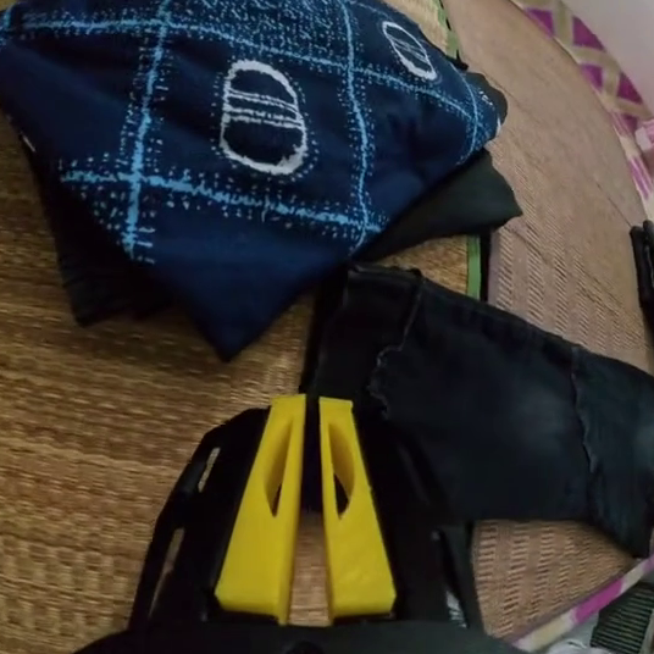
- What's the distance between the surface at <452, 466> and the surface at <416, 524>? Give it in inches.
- Around 6.8 inches.
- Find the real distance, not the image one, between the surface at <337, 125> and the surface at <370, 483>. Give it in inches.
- Around 6.9 inches.
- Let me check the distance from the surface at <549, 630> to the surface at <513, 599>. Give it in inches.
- Around 6.2 inches.
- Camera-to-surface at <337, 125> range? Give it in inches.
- Around 6.8 inches.
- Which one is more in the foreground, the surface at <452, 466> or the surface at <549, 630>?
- The surface at <452, 466>.
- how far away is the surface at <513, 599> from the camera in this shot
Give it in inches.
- Around 9.5 inches.
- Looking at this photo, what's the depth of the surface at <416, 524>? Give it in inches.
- Around 2.7 inches.
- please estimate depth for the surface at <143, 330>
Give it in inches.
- Around 6.5 inches.
